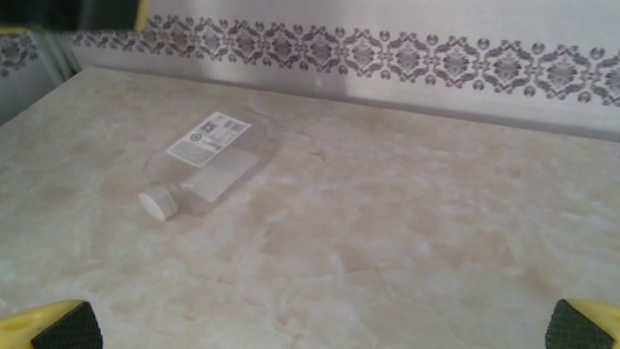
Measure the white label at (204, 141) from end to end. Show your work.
Physical span ≈ 8.0 cm
Edge pixels: (182, 160), (233, 118)
Span in pixels = sqrt((233 - 182)^2 + (160 - 118)^2) = 66 px
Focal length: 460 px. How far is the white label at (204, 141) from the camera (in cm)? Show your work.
Depth = focal length * physical span / span in pixels = 460 * 8.0 / 66 = 55.8 cm
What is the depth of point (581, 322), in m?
0.082
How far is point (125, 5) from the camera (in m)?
0.263
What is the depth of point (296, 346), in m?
0.382
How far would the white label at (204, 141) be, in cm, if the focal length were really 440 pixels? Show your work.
Depth = focal length * physical span / span in pixels = 440 * 8.0 / 66 = 53.3 cm
